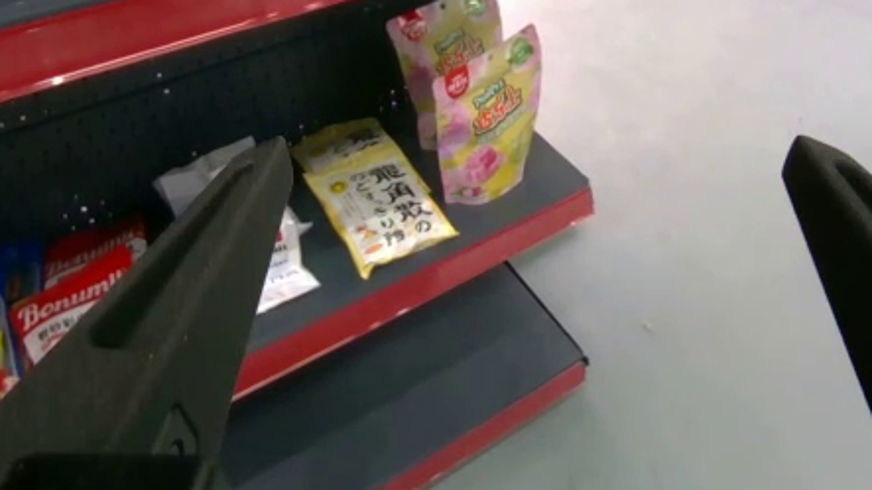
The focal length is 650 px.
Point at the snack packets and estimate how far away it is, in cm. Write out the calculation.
Location: (373, 193)
Edges: (336, 230), (421, 180)
Size in the image = √((421 - 336)² + (230 - 180)²) = 99 px
True size ≈ 12.8 cm
Depth = focal length · true size / size in the image = 650 · 12.8 / 99 = 84.0 cm
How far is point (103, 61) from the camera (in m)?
0.407
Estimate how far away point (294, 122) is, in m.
0.921
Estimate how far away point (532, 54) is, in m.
0.775
